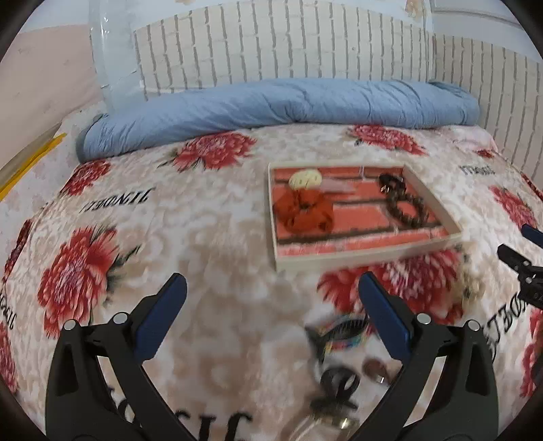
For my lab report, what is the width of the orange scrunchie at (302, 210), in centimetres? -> approx. 9.2 centimetres
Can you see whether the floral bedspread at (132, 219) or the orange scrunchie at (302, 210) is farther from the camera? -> the floral bedspread
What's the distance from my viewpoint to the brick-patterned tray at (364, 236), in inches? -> approx. 12.0 inches
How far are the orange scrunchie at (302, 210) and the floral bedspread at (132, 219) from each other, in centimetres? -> approx. 33.8 centimetres
